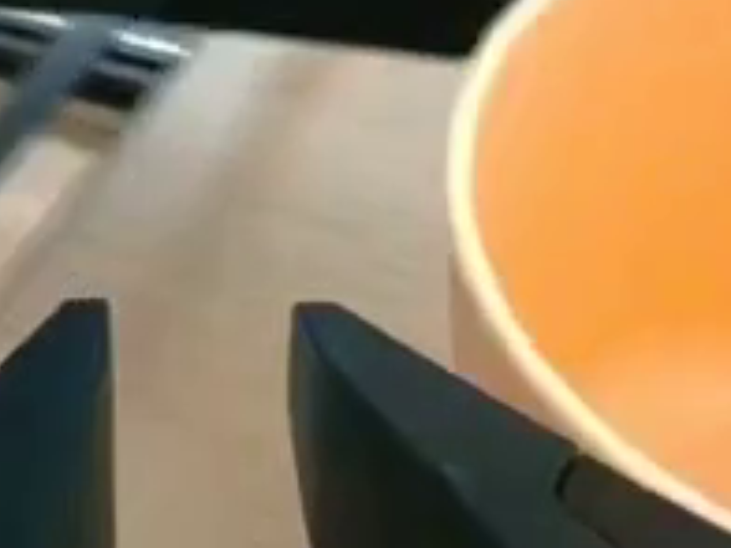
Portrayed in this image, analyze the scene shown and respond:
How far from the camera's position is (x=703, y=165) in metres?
0.166

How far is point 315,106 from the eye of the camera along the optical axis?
25.7 centimetres

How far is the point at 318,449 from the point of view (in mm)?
101

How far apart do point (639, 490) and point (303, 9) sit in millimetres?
76

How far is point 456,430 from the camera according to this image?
8.5 centimetres

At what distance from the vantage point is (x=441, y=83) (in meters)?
0.260

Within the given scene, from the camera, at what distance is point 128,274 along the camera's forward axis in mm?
231

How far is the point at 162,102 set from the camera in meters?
0.260

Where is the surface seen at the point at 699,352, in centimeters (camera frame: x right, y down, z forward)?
(4.5, 1.0, 18.5)

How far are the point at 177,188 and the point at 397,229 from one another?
0.045 meters

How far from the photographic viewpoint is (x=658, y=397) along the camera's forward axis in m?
0.185

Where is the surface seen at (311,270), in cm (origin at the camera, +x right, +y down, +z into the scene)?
(-1.1, -0.1, 23.0)

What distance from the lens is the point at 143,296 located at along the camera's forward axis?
228 millimetres

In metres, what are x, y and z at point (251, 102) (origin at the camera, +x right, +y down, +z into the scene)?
(-0.025, -0.037, 0.259)
